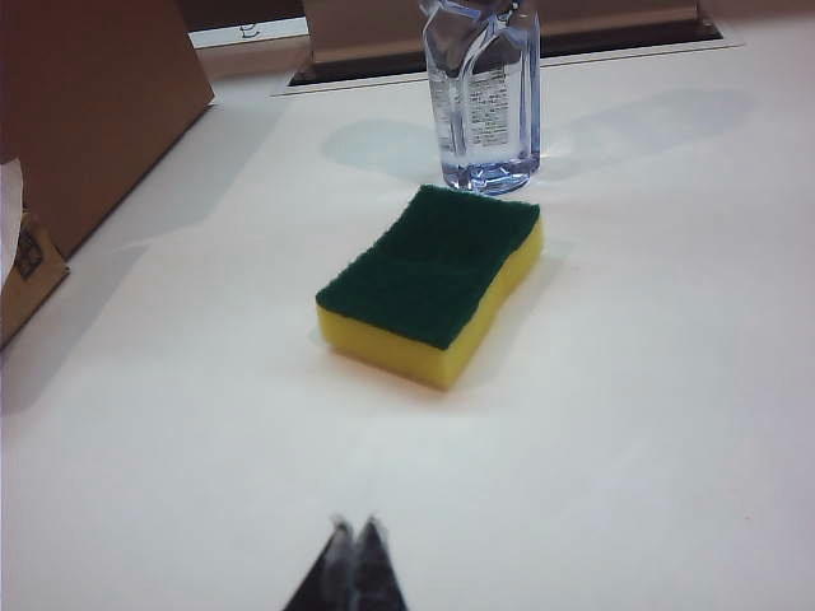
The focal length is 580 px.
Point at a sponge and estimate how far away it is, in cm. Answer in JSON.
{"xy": [432, 280], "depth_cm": 25.9}
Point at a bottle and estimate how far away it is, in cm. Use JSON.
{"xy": [480, 94], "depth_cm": 31.1}
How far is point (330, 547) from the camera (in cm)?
20.3
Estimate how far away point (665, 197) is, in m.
0.33
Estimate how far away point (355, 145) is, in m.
0.43
